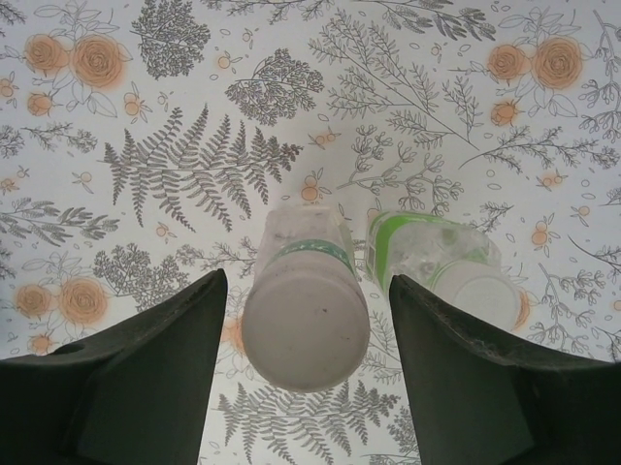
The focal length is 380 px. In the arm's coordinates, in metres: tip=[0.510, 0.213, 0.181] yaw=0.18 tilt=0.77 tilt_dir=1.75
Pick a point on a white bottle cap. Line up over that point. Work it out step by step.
White bottle cap: pixel (305, 320)
Where the gripper would land: (307, 279)
Error right in the picture ≈ -0.001 m
Error up in the picture ≈ -0.006 m
Picture right, in the arm's axes = (cos(yaw), sin(yaw)) = (cos(0.18), sin(0.18)) = (0.984, 0.179)
Picture up, in the arm's axes = (-sin(yaw), cos(yaw)) = (-0.179, 0.984)
Move = error right × picture right + error up × picture up = -0.001 × (0.984, 0.179) + (-0.006) × (-0.179, 0.984) = (0.000, -0.006) m
Target = tip + move = (0.510, 0.213) + (0.000, -0.006) = (0.510, 0.207) m
Length of the move = √(0.000² + (-0.006)²) = 0.006 m
Lined up before moving (within 0.02 m)? 0.006 < 0.02, so yes
